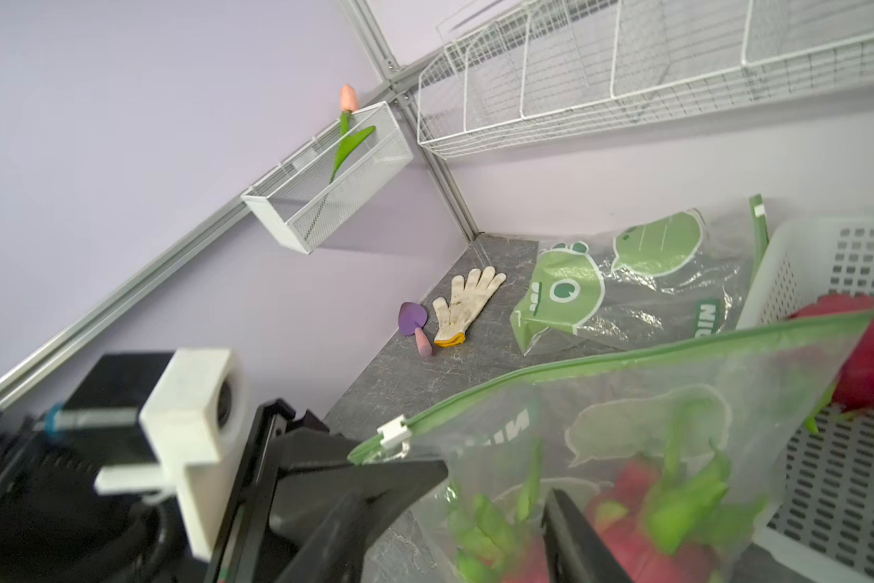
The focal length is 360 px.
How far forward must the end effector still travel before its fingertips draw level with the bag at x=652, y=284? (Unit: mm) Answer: 355 mm.
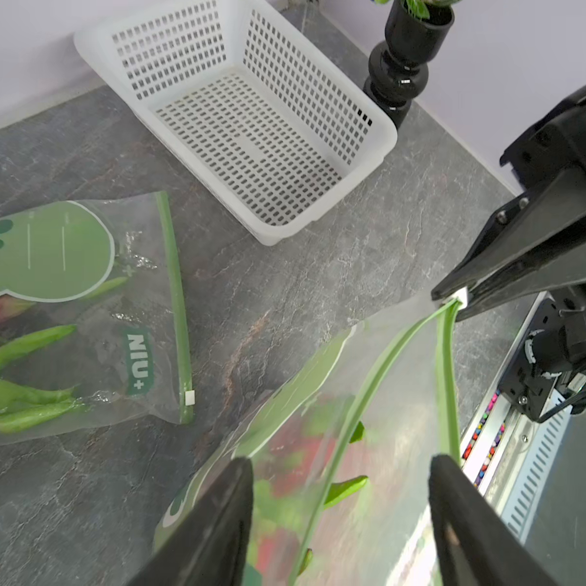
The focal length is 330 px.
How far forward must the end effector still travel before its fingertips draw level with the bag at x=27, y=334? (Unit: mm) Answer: 188 mm.
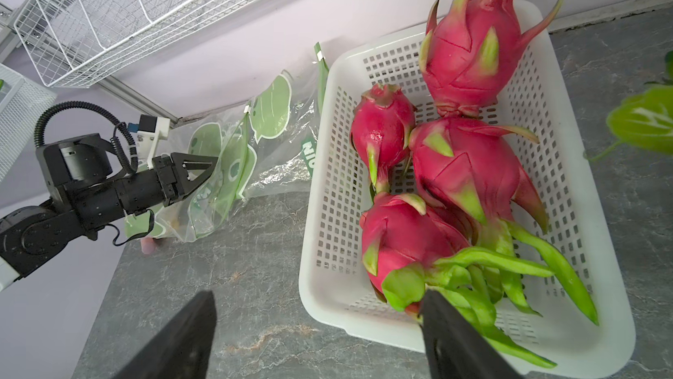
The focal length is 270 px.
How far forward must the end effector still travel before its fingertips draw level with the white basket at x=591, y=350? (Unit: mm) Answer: 51 mm.
